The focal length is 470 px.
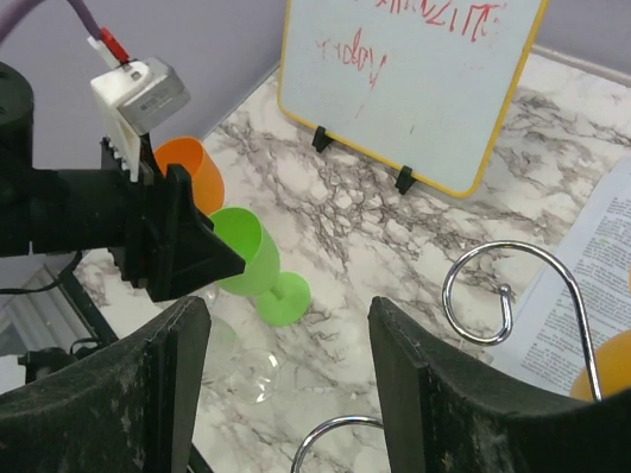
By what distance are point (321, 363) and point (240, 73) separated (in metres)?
0.55

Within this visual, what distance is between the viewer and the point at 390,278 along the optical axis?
0.58 meters

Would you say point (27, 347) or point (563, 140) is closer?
point (563, 140)

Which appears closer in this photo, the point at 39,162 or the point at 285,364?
the point at 285,364

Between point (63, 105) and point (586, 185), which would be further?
point (63, 105)

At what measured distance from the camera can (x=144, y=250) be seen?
1.060ft

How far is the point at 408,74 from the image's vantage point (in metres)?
0.57

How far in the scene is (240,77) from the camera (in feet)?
2.77

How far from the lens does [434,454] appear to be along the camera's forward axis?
0.243 ft

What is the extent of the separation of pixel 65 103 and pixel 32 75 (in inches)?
2.25

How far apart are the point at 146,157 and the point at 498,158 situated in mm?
473

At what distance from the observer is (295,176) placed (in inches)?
27.49

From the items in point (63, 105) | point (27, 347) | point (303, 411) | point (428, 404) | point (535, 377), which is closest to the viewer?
point (428, 404)

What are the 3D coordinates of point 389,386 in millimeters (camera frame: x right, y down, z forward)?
(18, 36, 112)

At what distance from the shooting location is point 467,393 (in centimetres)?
7.0

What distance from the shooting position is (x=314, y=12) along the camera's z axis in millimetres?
634

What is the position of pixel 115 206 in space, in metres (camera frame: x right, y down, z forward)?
(-0.133, -0.020, 0.306)

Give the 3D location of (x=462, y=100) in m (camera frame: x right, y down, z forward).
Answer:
(0.166, -0.154, 0.532)

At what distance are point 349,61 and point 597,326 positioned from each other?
0.43 metres

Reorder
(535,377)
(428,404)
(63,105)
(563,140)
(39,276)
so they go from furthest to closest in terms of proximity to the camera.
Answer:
(39,276) → (63,105) → (563,140) → (535,377) → (428,404)

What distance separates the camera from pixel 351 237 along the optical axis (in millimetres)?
623

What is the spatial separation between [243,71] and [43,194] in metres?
0.63

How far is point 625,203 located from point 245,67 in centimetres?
63.0
